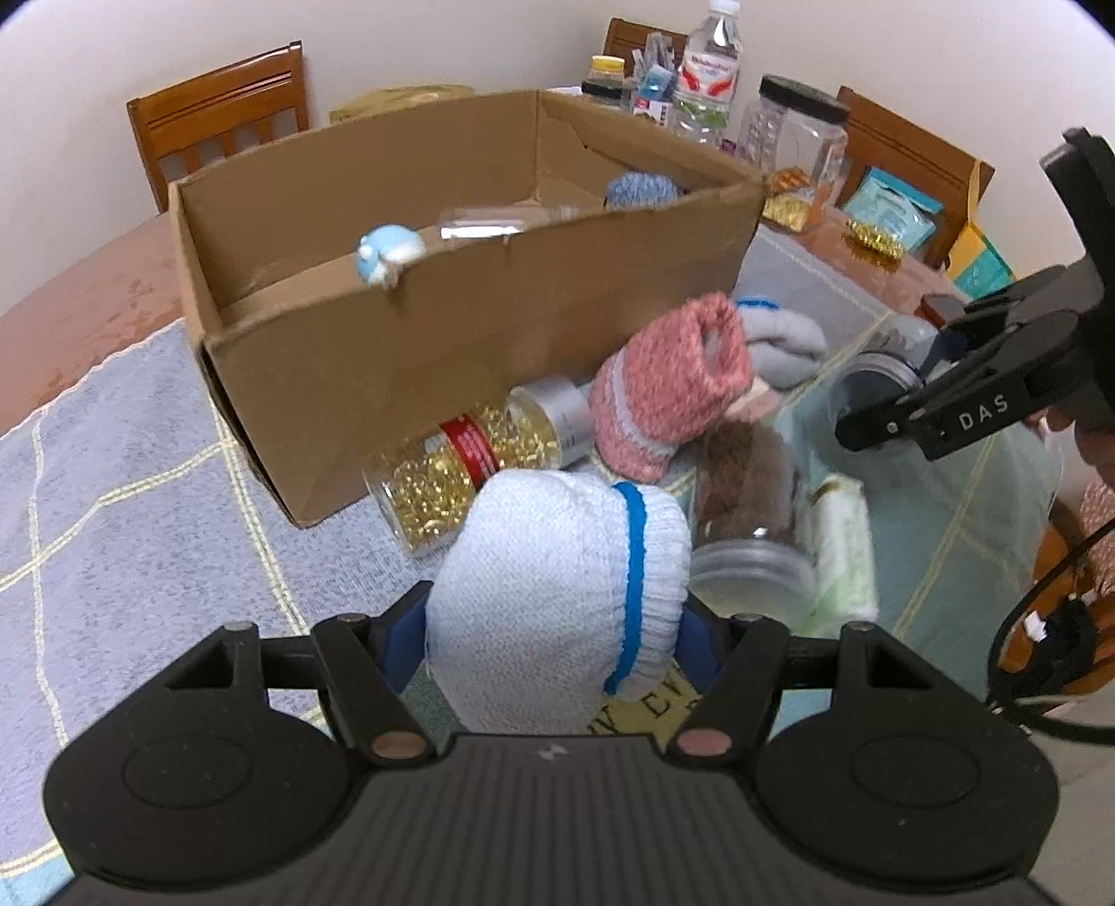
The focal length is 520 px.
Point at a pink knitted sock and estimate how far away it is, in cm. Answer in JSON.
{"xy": [683, 369], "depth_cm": 18.6}
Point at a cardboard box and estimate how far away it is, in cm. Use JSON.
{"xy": [323, 369], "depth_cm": 15.7}
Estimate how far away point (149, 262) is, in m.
0.364
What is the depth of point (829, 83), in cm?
78.8
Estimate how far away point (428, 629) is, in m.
0.119
